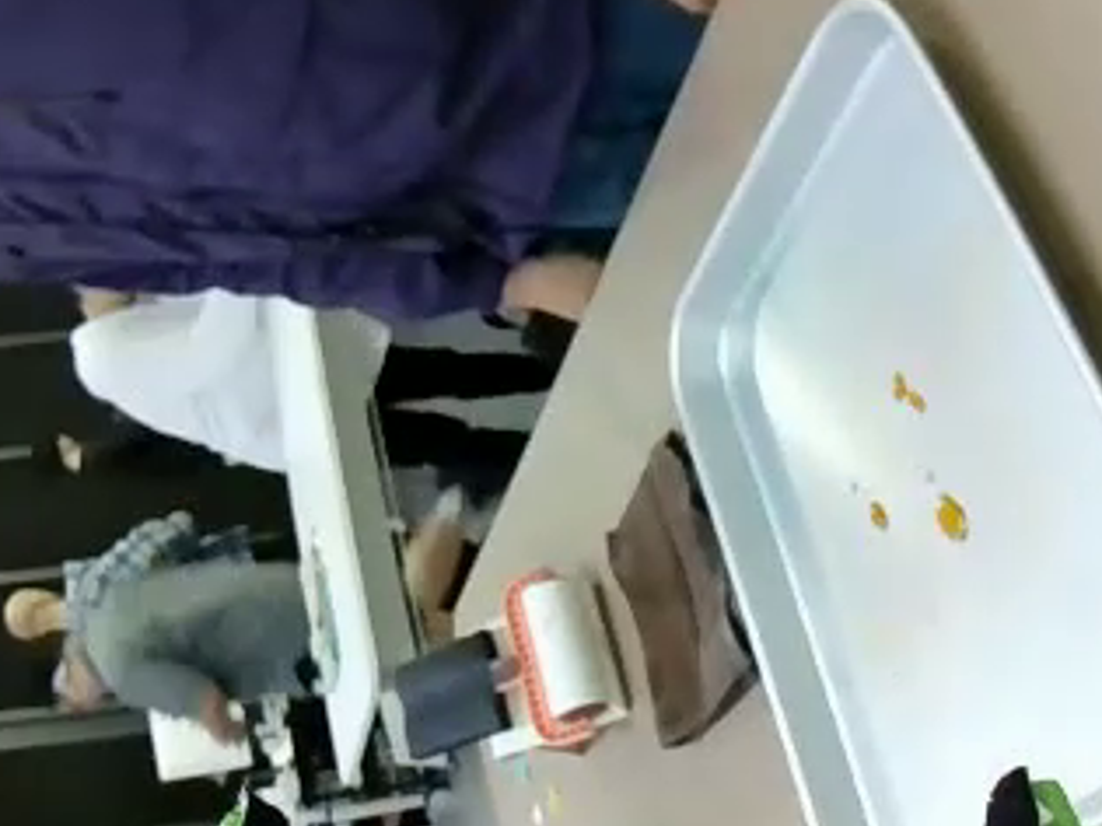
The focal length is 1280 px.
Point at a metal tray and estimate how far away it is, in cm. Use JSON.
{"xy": [876, 351], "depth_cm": 58.7}
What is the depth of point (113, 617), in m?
3.774
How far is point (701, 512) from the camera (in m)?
0.767
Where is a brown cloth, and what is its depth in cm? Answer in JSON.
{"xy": [666, 554], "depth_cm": 82.3}
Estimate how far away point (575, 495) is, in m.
1.015
